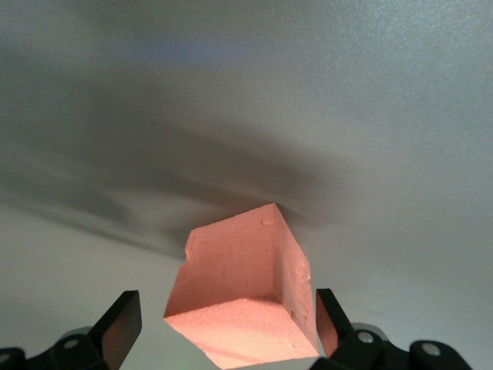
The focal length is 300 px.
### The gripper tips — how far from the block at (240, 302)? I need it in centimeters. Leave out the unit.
3.7

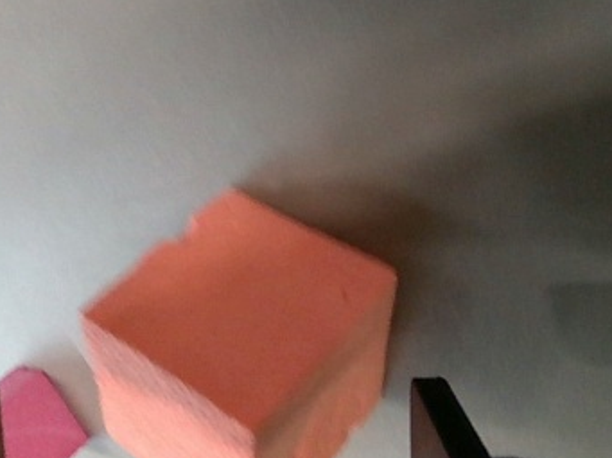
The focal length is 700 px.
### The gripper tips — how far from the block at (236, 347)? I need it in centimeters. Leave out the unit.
1.3

